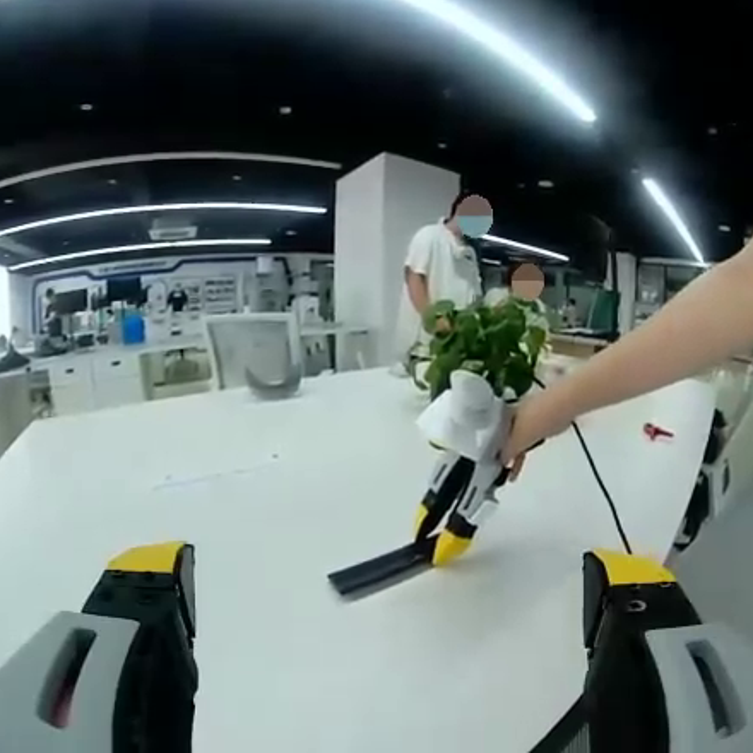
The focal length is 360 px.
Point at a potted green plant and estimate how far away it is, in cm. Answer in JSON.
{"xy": [495, 343], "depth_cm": 80.9}
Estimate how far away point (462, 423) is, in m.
0.323
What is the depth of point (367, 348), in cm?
331.6
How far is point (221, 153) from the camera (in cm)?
279.0
